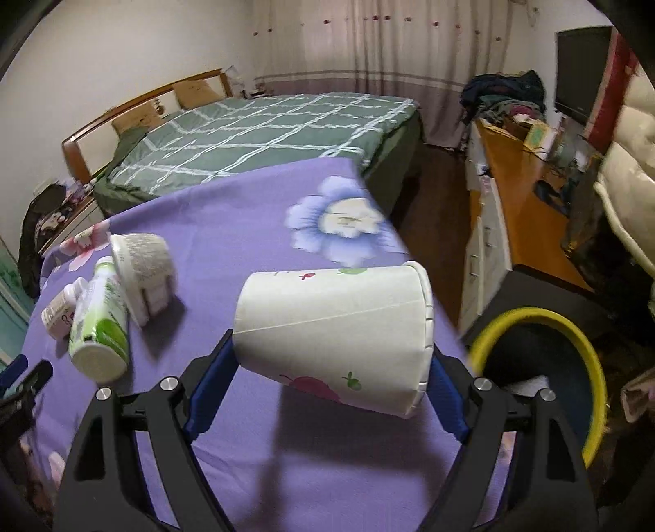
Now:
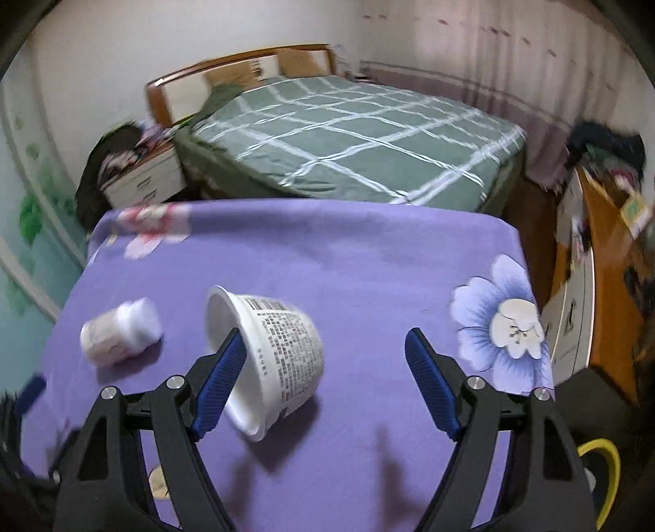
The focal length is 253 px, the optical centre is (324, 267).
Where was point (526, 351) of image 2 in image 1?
[361, 230]
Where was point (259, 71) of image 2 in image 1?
[160, 109]
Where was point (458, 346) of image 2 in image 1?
[293, 242]
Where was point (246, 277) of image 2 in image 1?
hidden
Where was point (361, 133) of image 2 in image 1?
[252, 142]
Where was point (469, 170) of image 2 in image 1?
[348, 145]
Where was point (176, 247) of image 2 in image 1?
[103, 251]
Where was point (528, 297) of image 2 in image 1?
[359, 196]
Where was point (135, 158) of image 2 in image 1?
[64, 217]
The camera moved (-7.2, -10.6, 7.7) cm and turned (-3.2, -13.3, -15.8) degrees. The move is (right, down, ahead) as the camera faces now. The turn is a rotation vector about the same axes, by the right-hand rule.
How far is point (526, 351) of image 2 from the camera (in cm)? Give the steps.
In image 1: (361, 230)
Lens distortion: too large to triangulate
Depth: about 16.1 cm
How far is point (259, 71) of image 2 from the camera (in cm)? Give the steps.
In image 1: (160, 109)
Lens distortion: too large to triangulate
Depth: about 169.0 cm
